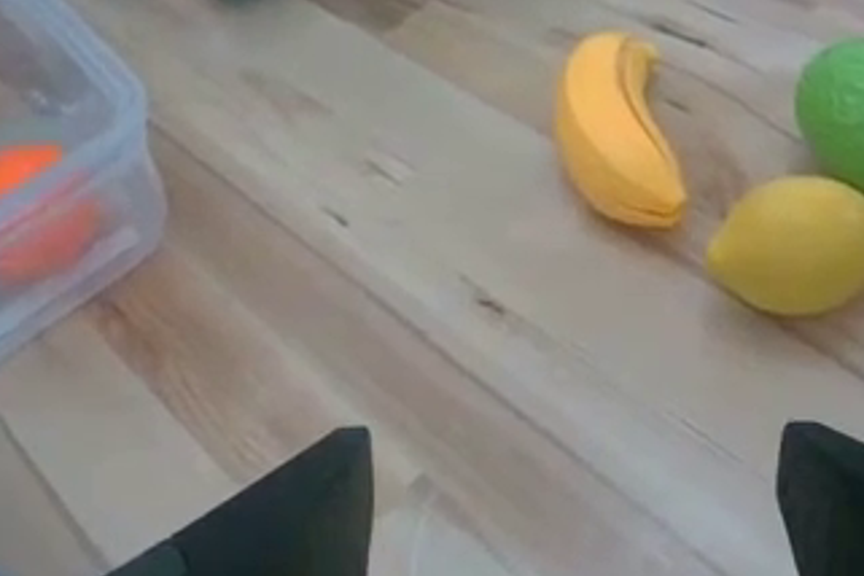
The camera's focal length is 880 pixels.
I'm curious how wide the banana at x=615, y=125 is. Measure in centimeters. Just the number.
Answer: 3.6
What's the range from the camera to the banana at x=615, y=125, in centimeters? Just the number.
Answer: 30.6
